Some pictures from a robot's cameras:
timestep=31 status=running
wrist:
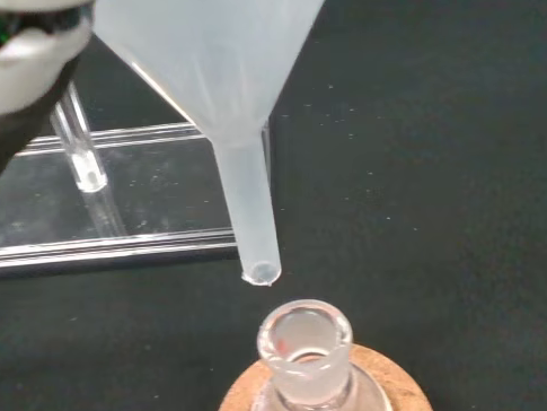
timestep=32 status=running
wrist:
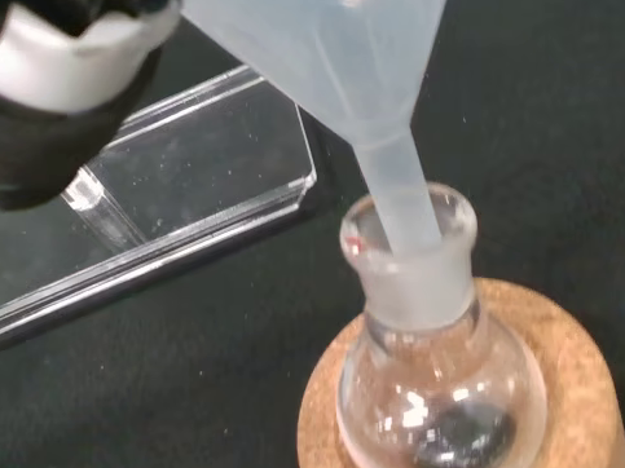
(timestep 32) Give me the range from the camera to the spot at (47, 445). 272 millimeters.
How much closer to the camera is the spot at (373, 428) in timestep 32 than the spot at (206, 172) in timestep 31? 202 millimeters.
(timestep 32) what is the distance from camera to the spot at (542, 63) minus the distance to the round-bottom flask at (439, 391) 128 millimeters.
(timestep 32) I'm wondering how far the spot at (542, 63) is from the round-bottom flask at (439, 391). 172 millimeters.
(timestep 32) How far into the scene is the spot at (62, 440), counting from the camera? 272 millimeters.
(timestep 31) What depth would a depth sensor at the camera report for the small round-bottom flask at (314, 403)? 204 millimeters.
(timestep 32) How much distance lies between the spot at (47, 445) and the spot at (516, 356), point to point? 169 millimeters.
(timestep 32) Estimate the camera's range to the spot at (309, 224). 292 millimeters.
